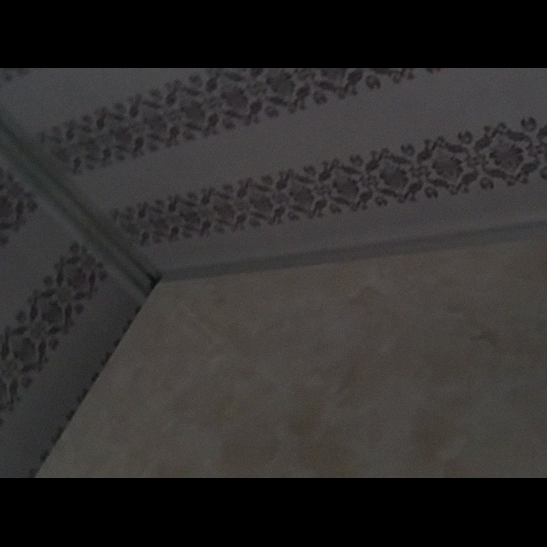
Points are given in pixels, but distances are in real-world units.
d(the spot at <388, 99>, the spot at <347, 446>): 310 mm
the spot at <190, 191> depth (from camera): 833 mm
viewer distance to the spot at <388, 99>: 606 mm
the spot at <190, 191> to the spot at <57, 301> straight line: 240 mm
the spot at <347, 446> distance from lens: 562 mm
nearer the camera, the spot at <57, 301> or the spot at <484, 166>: the spot at <484, 166>
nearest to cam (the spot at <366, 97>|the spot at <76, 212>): the spot at <366, 97>
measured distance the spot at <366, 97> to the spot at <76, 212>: 474 mm
